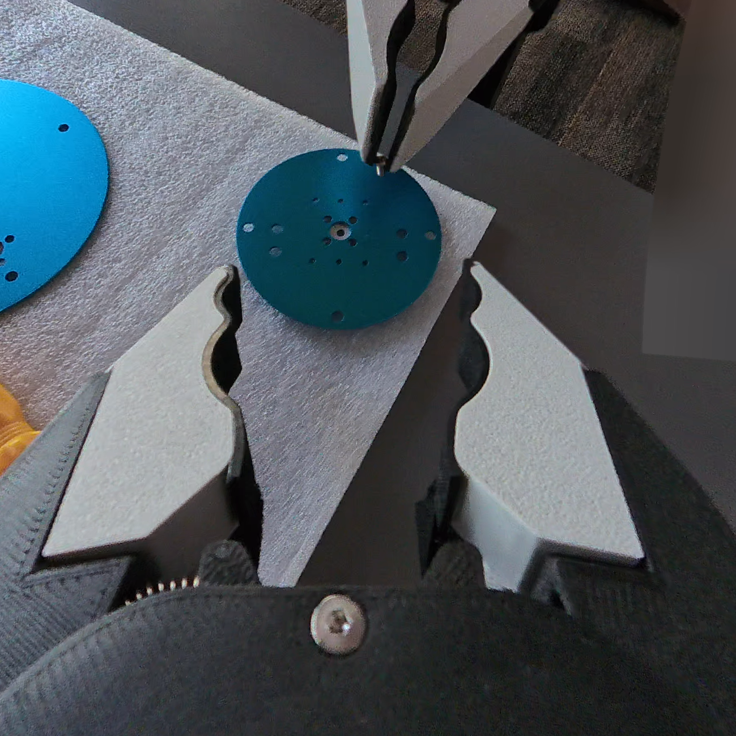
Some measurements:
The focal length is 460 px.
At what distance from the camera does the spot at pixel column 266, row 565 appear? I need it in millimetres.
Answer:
148
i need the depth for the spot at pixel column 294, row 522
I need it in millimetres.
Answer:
152
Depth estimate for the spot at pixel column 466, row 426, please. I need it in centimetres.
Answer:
8.1
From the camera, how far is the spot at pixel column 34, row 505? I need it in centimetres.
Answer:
6.8
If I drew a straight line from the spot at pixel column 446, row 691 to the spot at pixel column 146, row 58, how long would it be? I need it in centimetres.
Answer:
25.5
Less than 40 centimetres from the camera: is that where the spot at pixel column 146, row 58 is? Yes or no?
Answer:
yes
